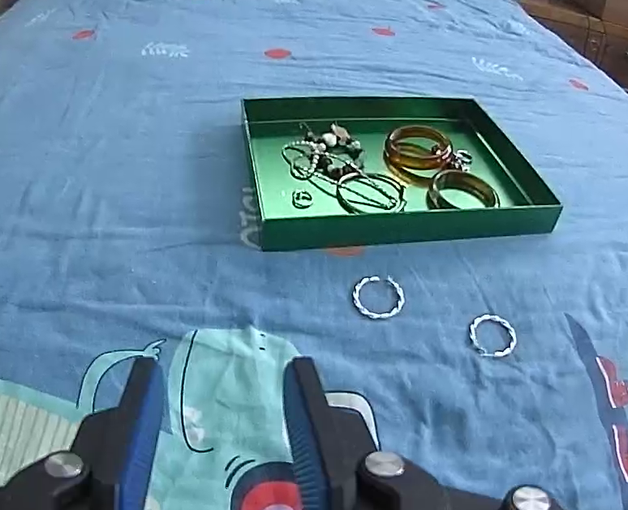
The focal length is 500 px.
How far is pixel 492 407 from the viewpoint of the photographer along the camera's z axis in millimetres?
334

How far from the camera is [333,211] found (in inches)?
18.13

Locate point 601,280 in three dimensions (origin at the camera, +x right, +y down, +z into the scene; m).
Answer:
(0.283, 0.026, 0.429)

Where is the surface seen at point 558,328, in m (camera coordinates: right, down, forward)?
(0.209, 0.062, 0.382)

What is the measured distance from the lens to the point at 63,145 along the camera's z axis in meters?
0.515

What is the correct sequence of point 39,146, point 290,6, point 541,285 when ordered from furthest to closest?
point 290,6
point 39,146
point 541,285

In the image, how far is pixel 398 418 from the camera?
327 mm

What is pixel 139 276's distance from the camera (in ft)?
1.265

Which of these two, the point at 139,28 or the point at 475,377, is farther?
the point at 139,28

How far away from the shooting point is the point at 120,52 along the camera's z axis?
72.0 centimetres

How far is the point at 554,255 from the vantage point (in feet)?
1.461

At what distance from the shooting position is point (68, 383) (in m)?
0.313

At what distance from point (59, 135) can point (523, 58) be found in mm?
832

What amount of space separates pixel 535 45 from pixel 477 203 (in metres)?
0.694

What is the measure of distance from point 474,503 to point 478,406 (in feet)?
0.905

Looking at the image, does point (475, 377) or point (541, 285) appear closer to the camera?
point (475, 377)

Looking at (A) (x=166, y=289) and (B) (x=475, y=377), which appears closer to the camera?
(B) (x=475, y=377)

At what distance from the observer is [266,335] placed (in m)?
0.361

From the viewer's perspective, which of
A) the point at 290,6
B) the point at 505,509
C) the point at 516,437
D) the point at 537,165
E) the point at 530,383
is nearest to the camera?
the point at 505,509

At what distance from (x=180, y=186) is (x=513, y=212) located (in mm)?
318

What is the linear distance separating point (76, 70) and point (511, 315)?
2.236ft

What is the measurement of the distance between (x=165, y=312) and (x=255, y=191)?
13.3cm

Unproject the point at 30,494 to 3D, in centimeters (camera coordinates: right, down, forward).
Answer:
(-4.3, 3.9, 6.4)
